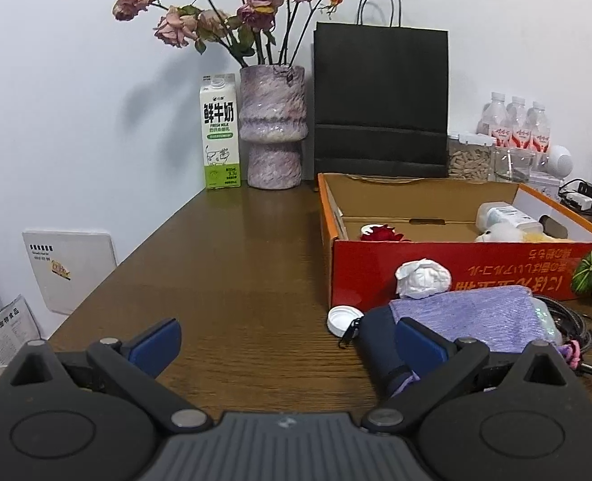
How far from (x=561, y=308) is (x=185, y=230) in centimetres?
47.8

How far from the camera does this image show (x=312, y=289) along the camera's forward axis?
32.3 centimetres

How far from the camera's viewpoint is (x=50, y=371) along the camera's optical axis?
0.065 m

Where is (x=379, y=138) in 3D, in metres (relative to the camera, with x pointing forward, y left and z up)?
(0.588, -0.154, 0.189)

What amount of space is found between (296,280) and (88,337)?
21.0 cm

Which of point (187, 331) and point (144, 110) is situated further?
point (144, 110)

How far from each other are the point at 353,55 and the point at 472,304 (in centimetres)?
50.6

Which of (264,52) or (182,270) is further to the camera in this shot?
(264,52)

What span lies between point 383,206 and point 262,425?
1.452 feet

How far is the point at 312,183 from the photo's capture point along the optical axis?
684 millimetres

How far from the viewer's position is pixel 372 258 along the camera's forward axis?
25.6 cm

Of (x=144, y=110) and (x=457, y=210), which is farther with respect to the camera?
(x=144, y=110)

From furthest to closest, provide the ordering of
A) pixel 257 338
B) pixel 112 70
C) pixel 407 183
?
pixel 112 70, pixel 407 183, pixel 257 338

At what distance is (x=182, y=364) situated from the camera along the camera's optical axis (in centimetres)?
22.7

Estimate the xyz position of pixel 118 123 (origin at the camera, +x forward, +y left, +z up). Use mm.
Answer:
(728, 447, 297)

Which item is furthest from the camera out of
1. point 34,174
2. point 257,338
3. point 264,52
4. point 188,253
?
point 34,174

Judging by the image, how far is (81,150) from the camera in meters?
0.763

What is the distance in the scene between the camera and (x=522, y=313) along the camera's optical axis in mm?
172

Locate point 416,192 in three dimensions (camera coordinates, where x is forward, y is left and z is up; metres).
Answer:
(0.461, -0.174, 0.069)

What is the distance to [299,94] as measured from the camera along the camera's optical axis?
58.6 centimetres

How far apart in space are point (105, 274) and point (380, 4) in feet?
3.388

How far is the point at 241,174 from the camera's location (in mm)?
696

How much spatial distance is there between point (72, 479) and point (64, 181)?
1.025 m
